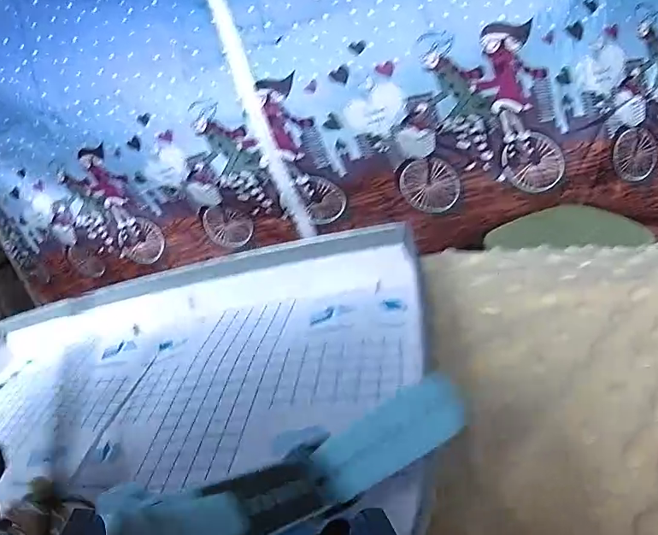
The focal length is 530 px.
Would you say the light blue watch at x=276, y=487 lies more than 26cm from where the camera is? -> no
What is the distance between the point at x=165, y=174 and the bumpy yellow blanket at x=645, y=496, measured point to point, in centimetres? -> Roughly 90.5cm in a straight line.
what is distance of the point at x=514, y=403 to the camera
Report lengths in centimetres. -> 19.3cm, roughly.
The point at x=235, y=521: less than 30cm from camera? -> yes
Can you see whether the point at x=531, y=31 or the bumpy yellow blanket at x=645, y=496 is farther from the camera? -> The point at x=531, y=31.
